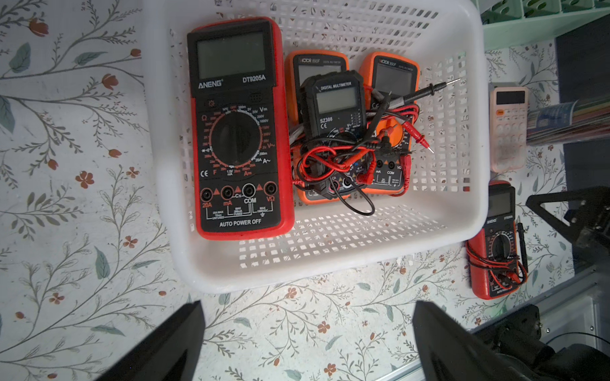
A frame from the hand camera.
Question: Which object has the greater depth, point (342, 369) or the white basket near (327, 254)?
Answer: point (342, 369)

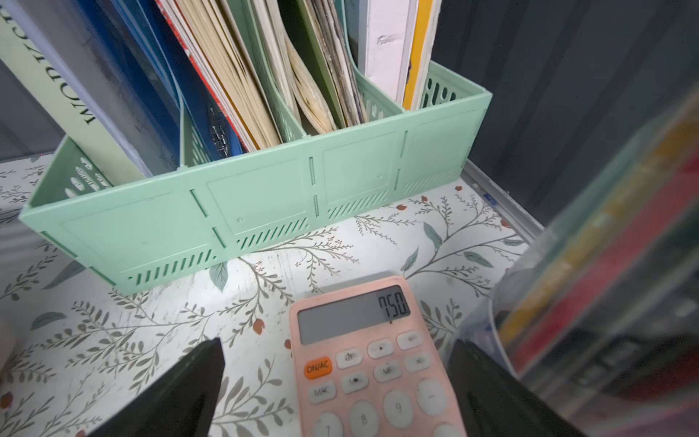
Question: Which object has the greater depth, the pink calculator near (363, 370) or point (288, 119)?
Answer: point (288, 119)

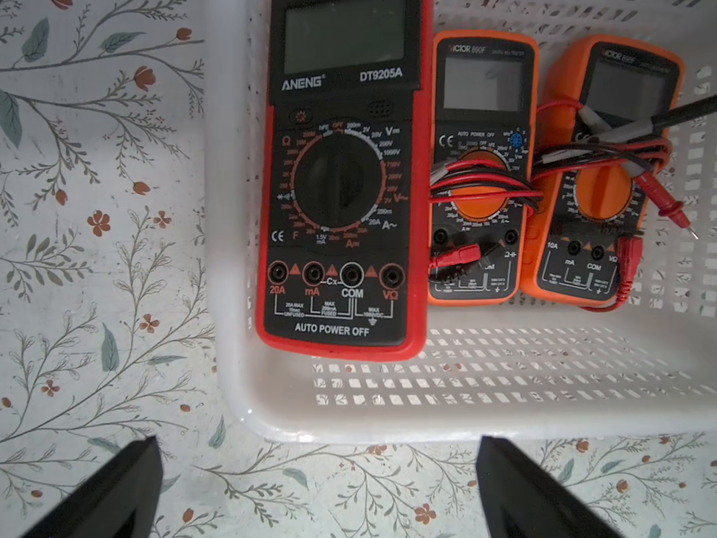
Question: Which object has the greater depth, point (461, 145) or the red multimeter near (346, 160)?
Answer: point (461, 145)

